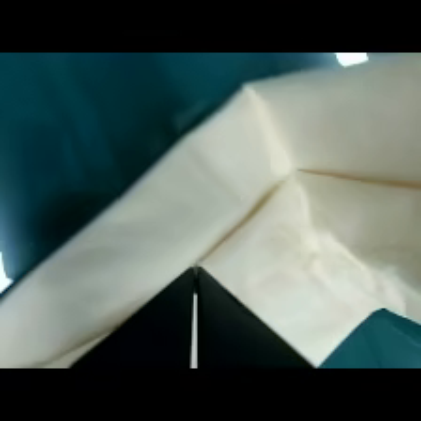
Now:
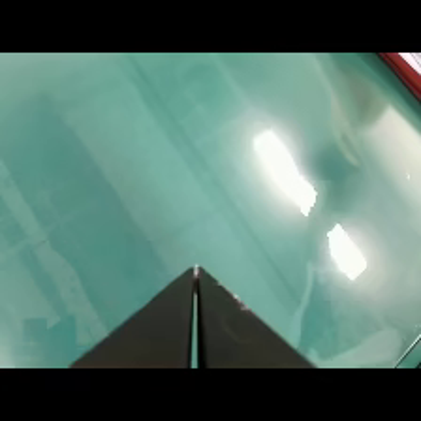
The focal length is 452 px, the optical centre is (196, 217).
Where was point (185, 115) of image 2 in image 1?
out of view
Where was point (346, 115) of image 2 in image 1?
out of view
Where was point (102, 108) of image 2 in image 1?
out of view
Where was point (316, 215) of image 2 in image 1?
out of view
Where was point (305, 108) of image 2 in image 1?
out of view
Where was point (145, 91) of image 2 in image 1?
out of view
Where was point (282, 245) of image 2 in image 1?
out of view
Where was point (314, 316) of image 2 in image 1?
out of view
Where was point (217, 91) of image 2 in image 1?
out of view
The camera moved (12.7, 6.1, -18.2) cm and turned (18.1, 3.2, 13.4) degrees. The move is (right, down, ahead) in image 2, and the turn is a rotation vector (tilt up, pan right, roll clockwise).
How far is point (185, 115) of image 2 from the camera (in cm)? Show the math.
Same point in image 1: out of view, so can't triangulate
Depth ≈ 58.0 cm
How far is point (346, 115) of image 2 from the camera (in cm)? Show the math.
Same point in image 1: out of view, so can't triangulate
Depth ≈ 68.1 cm
